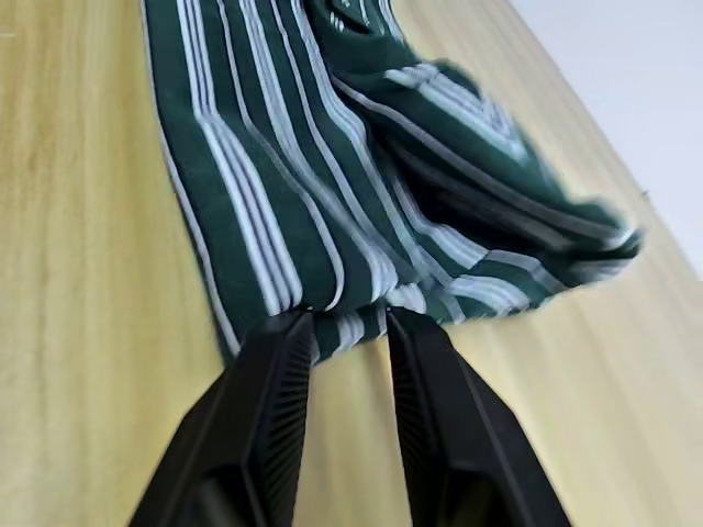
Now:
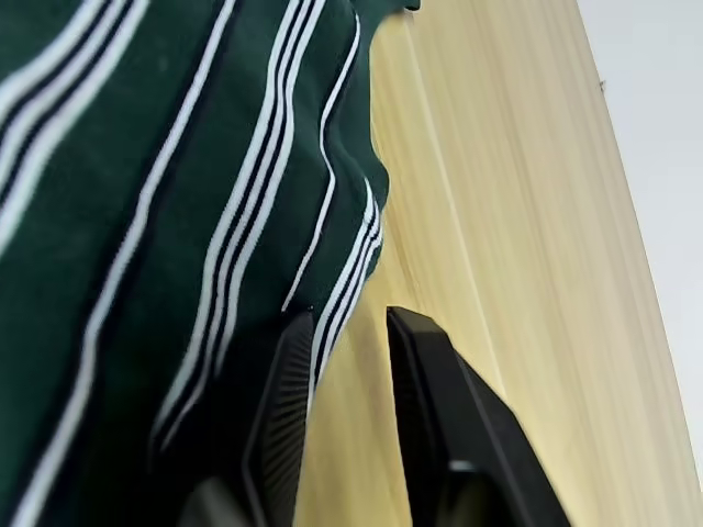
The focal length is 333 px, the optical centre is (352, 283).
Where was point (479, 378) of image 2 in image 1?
on the gripper
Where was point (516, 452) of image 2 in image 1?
on the gripper
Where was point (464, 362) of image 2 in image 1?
on the gripper
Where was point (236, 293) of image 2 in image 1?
moved
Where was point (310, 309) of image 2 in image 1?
on the gripper
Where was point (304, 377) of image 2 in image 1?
on the gripper
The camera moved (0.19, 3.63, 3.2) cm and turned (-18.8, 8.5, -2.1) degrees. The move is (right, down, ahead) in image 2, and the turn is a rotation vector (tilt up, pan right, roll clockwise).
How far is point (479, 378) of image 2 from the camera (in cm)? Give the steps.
In image 1: it moves with the camera, so can't triangulate
Depth: about 6.7 cm
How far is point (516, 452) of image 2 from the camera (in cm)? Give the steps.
In image 1: it moves with the camera, so can't triangulate
Depth: about 5.5 cm
